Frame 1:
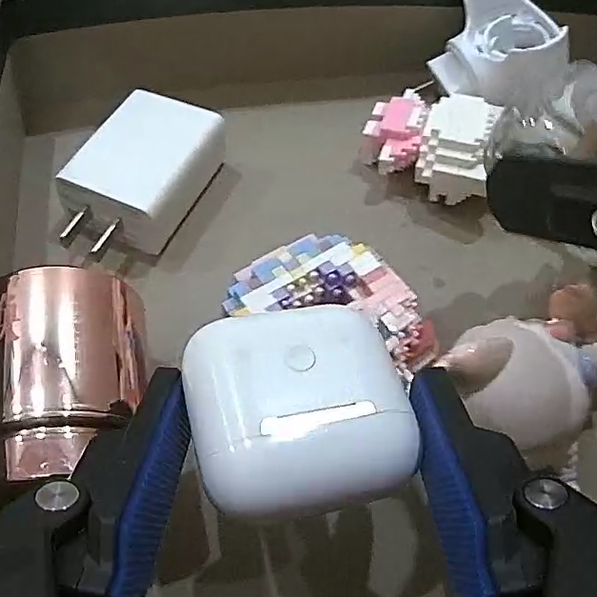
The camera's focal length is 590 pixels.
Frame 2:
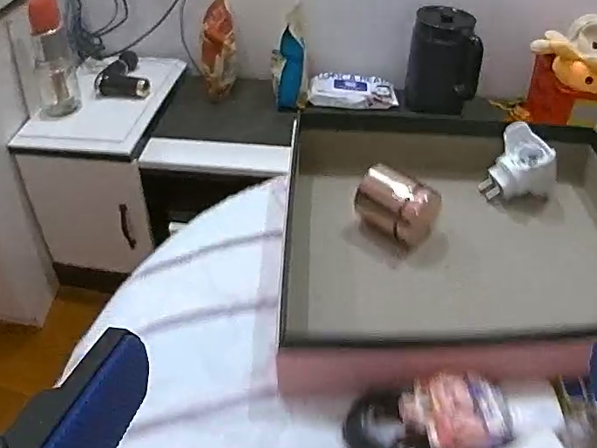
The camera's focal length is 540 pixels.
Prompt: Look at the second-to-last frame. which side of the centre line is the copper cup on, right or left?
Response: Left

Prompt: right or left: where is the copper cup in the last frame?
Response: Right

